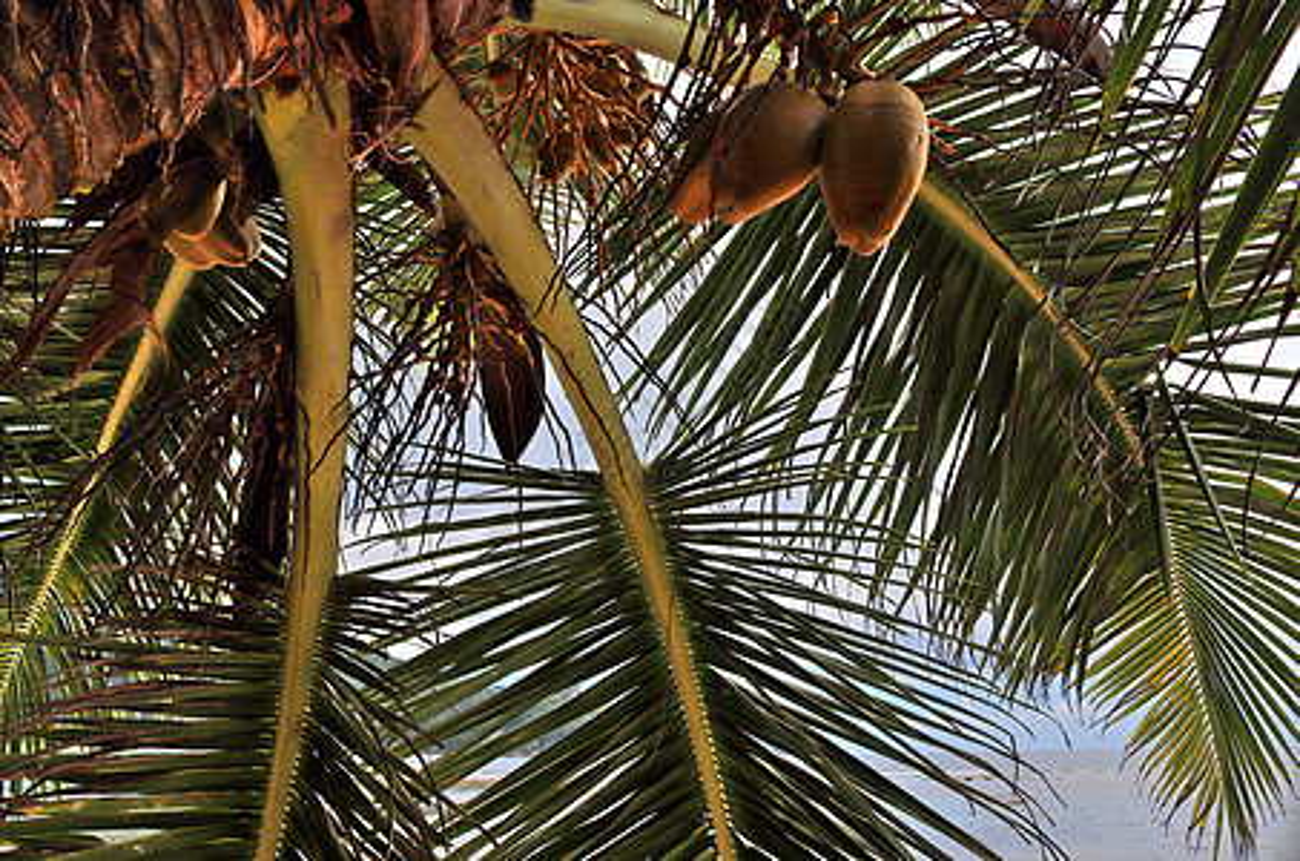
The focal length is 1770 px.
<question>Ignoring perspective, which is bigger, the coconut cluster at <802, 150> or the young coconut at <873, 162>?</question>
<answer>I think the coconut cluster.</answer>
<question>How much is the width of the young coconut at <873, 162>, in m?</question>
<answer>My estimate is 0.14 m.</answer>
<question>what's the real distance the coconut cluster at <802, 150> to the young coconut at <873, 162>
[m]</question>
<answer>I get 0.12 m.</answer>
